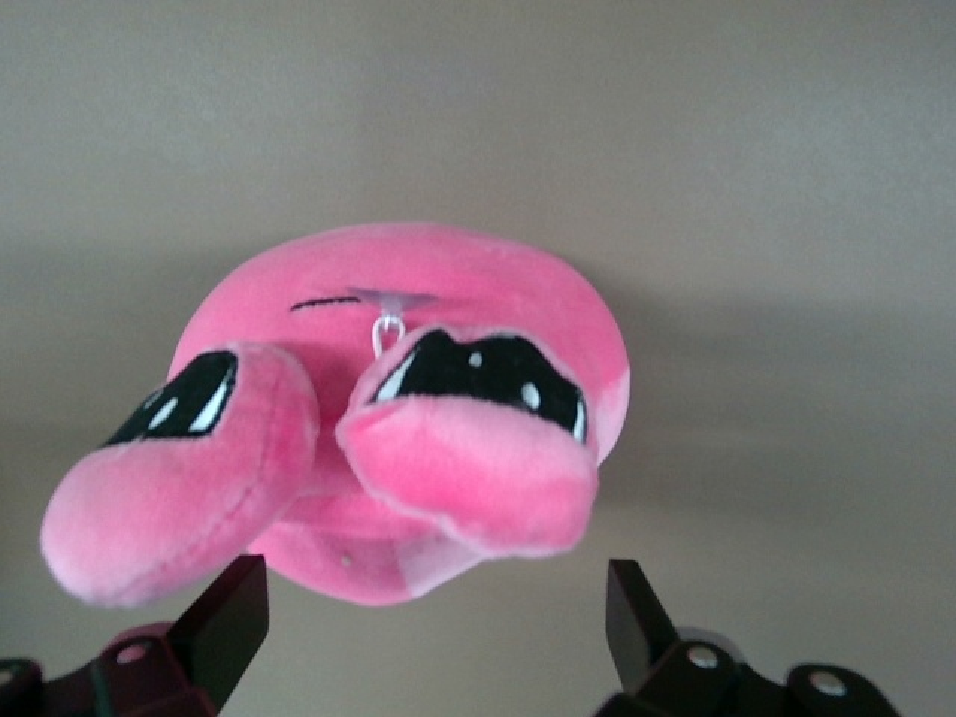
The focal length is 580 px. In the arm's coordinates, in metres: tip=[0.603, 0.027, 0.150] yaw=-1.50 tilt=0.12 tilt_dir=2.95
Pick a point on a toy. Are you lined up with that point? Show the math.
Toy: pixel (386, 414)
Going straight down, the gripper lands at: (445, 558)
Gap right in the picture ~ -0.007 m
Gap up in the picture ~ 0.059 m
Picture right, in the arm's axes = (cos(yaw), sin(yaw)) = (cos(-1.50), sin(-1.50)) = (0.071, -0.997)
Picture up, in the arm's axes = (-sin(yaw), cos(yaw)) = (0.997, 0.071)
Move = gap right * picture right + gap up * picture up = -0.007 * (0.071, -0.997) + 0.059 * (0.997, 0.071) = (0.058, 0.011) m
New position = tip + move = (0.603, 0.027) + (0.058, 0.011) = (0.661, 0.038) m
Distance to move = sqrt(0.058**2 + 0.011**2) = 0.059 m
Lined up (within 0.02 m)? 0.059 >= 0.02, so no
